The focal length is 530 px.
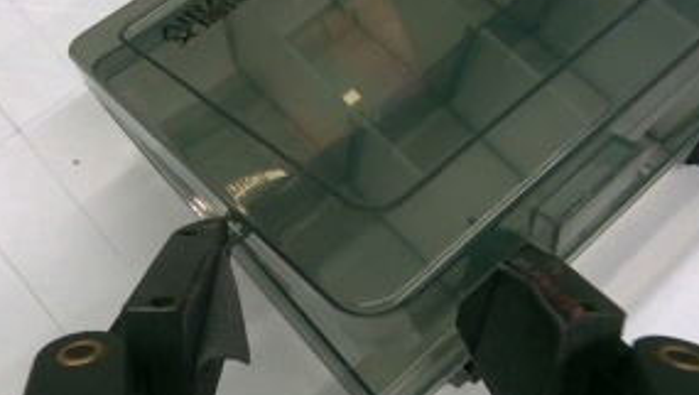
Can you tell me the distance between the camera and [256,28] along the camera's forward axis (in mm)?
176

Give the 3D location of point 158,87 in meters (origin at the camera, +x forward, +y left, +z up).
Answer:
(0.161, 0.059, 0.034)

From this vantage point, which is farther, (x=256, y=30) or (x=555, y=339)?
(x=256, y=30)

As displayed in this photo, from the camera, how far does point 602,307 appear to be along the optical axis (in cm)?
7.6

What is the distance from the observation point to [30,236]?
173 mm

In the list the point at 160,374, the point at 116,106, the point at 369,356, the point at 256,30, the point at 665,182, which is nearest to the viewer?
the point at 160,374

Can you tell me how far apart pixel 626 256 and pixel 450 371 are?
94mm

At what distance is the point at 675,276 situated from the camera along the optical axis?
18.8cm

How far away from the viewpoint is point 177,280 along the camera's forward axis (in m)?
0.08

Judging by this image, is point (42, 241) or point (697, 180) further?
point (697, 180)

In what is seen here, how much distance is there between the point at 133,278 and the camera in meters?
0.17

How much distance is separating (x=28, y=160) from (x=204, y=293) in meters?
0.14

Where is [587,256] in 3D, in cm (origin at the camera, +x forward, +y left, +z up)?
(18.7, -8.0, -2.0)

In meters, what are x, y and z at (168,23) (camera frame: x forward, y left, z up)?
(0.162, 0.056, 0.053)

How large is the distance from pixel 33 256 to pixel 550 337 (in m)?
0.17

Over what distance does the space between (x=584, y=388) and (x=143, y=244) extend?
0.14 metres

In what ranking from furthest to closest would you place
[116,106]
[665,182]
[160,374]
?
1. [665,182]
2. [116,106]
3. [160,374]

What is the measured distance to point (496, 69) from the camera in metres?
0.17

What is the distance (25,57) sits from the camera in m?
0.20

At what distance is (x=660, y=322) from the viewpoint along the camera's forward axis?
0.18m

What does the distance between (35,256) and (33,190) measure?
0.082 feet

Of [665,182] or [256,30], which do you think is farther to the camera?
[665,182]

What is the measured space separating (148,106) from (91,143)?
0.05 meters
